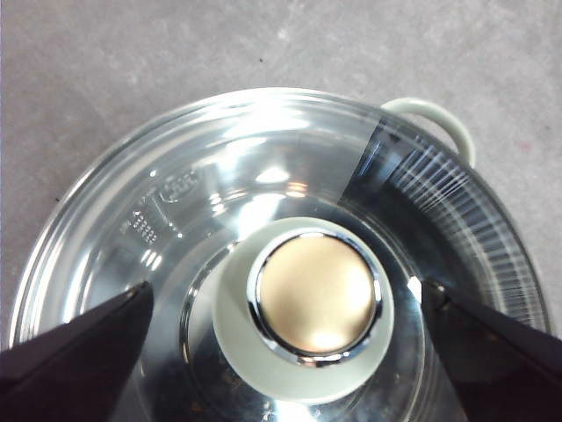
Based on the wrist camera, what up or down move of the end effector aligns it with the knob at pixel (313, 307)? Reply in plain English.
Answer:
It's 0.3cm down.
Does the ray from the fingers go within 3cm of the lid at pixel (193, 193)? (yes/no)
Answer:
no
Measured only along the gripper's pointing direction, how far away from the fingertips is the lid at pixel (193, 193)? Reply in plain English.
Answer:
Estimated 10.4cm.
